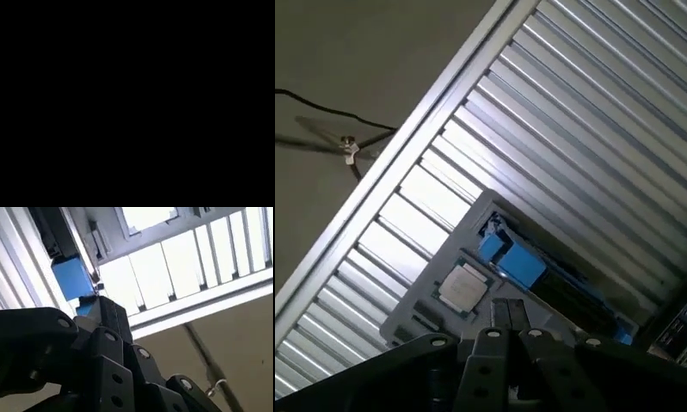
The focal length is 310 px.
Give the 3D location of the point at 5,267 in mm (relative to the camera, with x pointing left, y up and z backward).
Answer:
(152, 49, -349)

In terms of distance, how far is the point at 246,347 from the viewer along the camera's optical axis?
4.653 ft

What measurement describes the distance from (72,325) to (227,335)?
1333mm

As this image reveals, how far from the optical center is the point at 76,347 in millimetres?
108

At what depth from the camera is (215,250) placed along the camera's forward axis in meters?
0.378

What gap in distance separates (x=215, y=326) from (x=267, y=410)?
60.7cm

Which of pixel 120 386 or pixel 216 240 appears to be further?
pixel 216 240

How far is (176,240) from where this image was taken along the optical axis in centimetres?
36.5

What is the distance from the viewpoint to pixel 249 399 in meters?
1.576

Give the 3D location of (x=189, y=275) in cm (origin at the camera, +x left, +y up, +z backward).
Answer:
(-6.2, 4.0, -38.7)

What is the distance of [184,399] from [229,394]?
474 mm

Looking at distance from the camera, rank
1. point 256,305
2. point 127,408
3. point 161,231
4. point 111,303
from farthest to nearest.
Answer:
point 256,305 → point 161,231 → point 111,303 → point 127,408

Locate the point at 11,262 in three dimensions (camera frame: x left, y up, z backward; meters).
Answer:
(0.144, 0.054, -0.348)

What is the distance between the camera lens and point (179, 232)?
0.355 metres

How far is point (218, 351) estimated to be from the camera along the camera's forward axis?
1.408m

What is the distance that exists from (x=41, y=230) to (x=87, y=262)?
0.116 ft

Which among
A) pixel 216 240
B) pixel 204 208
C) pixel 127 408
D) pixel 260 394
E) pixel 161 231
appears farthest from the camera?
pixel 260 394

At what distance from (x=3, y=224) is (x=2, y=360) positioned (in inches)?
11.05

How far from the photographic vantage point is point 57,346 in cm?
10.2

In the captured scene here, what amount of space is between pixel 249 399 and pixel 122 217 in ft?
4.828

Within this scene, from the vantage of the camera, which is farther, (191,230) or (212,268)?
(212,268)

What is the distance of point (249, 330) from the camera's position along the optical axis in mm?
1378
